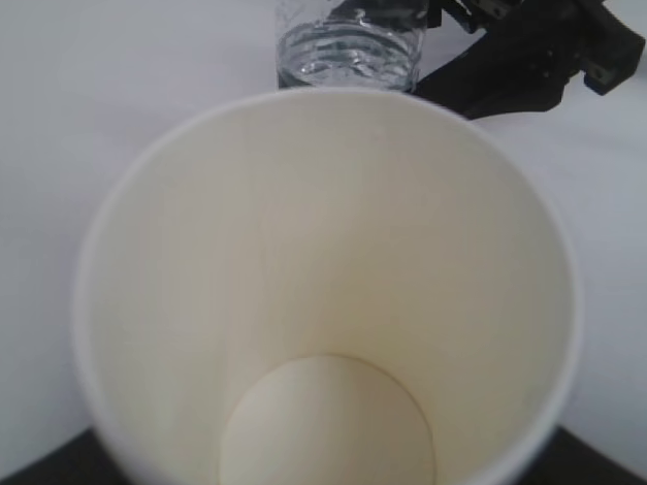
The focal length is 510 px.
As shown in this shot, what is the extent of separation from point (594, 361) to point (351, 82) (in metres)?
0.149

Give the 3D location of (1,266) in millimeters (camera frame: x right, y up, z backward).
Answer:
(-139, -10, -222)

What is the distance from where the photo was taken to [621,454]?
0.601ft

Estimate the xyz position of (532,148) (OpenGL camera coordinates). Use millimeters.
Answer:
(123, 56, -299)

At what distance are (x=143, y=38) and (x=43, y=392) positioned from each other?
0.266m

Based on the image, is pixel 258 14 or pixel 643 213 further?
pixel 258 14

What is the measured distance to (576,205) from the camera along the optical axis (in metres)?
0.268

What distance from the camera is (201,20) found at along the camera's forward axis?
38.3cm

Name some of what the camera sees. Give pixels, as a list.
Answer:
- empty cup (324,285)
- bottle (350,47)

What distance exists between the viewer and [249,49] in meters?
0.357

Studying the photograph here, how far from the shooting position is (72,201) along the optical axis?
0.251 metres

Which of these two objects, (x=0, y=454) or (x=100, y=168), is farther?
(x=100, y=168)

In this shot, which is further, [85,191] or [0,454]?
[85,191]

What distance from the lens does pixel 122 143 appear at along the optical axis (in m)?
0.282

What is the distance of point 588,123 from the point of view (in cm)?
31.9

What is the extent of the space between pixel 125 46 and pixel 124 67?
0.093 feet

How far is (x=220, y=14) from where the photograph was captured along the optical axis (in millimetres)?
388

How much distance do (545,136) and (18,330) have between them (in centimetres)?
29.1
